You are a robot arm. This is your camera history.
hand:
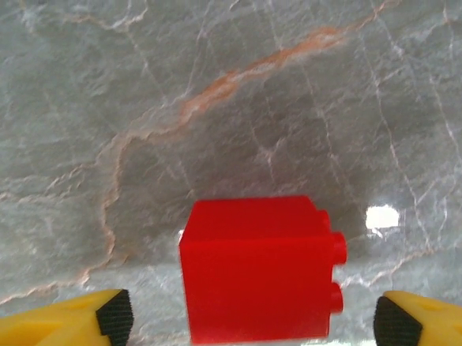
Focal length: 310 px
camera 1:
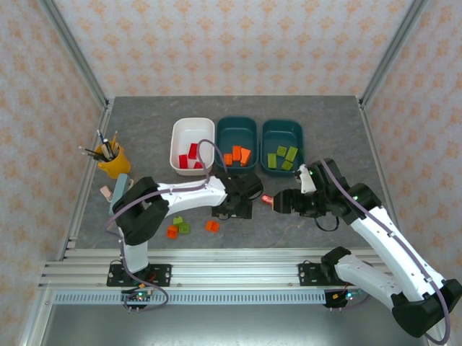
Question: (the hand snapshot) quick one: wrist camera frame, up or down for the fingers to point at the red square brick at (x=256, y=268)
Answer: Up, as the camera sees it.

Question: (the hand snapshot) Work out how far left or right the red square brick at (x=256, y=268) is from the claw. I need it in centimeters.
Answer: Probably 0.1 cm to the right.

